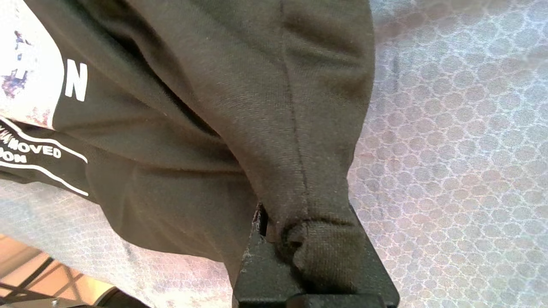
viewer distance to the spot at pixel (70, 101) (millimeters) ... 154
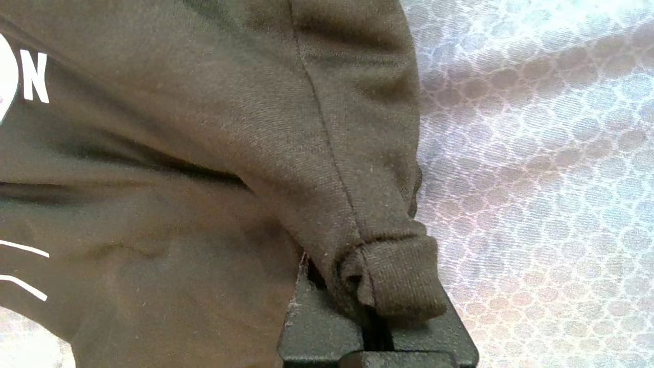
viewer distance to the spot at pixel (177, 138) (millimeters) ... 128
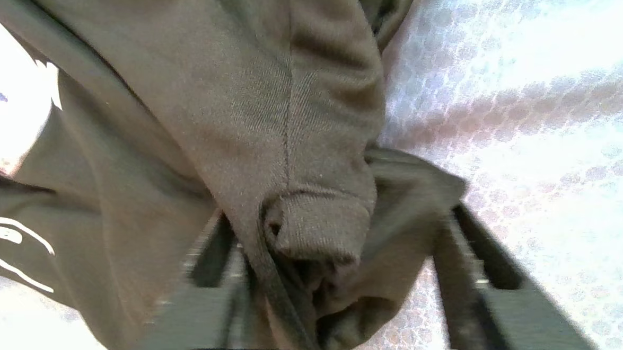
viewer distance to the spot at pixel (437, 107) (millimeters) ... 142
